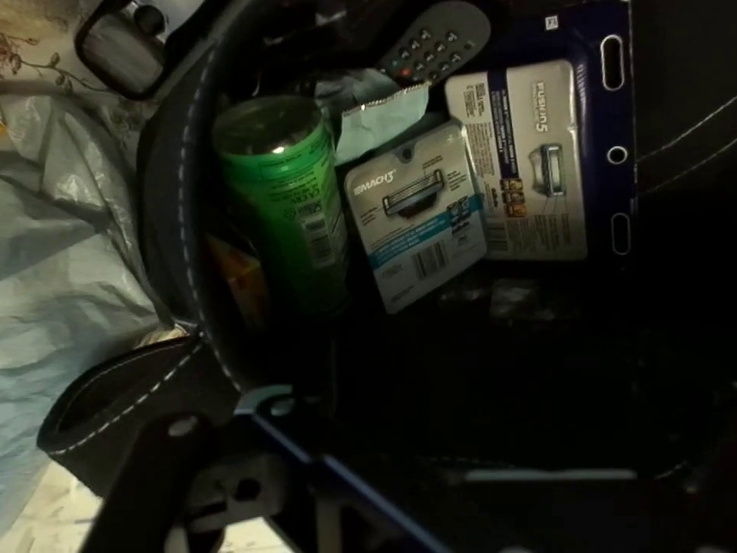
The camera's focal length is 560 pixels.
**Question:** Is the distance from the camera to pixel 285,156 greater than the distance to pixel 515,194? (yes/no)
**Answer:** no

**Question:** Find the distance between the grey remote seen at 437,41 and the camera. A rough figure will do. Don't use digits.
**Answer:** thirty-six centimetres

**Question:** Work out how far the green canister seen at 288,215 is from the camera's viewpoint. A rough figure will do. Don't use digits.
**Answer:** thirty-four centimetres

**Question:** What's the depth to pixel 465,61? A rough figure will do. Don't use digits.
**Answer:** thirty-seven centimetres

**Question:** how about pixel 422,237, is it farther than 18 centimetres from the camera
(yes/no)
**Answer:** yes

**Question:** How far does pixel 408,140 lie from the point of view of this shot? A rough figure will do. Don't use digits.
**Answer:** thirty-nine centimetres

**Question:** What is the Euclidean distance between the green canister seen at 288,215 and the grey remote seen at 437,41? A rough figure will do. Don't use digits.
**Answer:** fifteen centimetres

